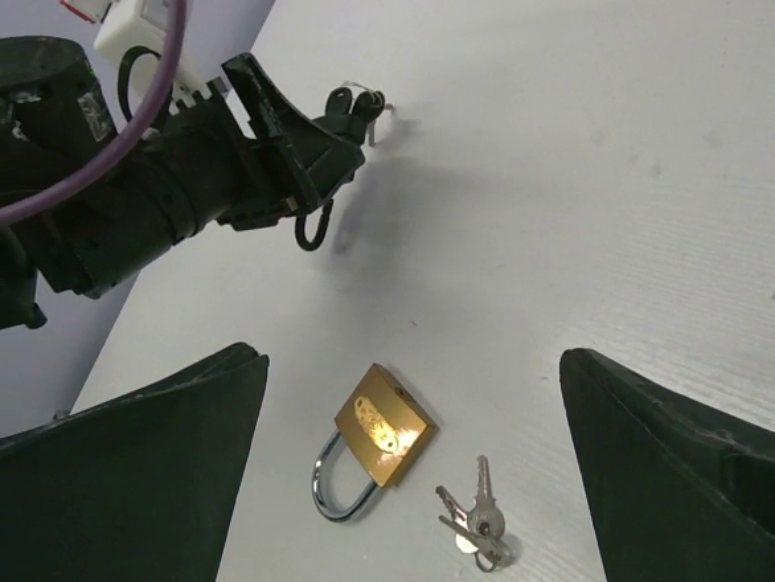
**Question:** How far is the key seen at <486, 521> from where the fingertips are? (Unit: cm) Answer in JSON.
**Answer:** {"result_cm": 17.0}

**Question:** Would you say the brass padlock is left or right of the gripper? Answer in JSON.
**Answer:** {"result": "left"}

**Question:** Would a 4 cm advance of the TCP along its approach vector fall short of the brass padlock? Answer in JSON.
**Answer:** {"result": true}

